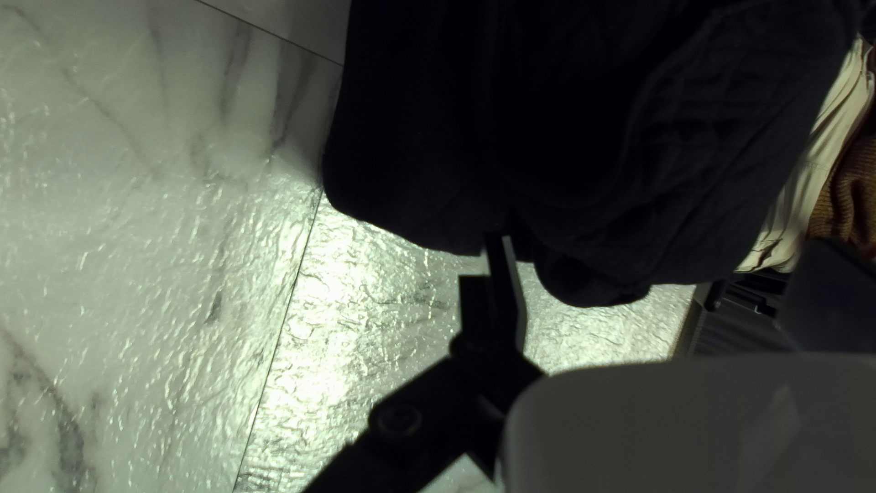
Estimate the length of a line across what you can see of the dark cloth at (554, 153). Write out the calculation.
Physical size ≈ 20.9 cm
Edge pixels: (324, 153), (800, 153)
Apparent size = 800 - 324 = 476 px
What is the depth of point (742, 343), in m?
1.854
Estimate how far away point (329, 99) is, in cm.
20.0
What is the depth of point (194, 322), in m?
0.197
